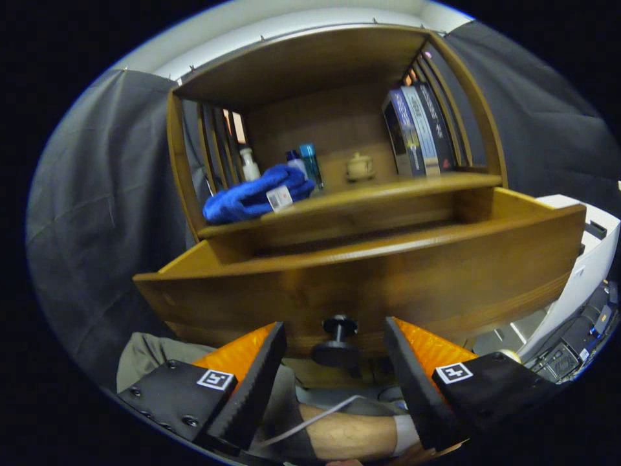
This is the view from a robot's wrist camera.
(1) Estimate depth: the surface at (x=229, y=186).
Solution: 0.512 meters.
(2) Work out how much farther the surface at (x=493, y=261) lies from the camera than the surface at (x=250, y=363) does.
Solution: 0.033 meters.
(3) How far off is the surface at (x=421, y=288) from whoever took this picture?
Solution: 0.137 meters.
(4) Compare the surface at (x=296, y=133) with the surface at (x=453, y=196): which one is closer to the camera?
Solution: The surface at (x=453, y=196).
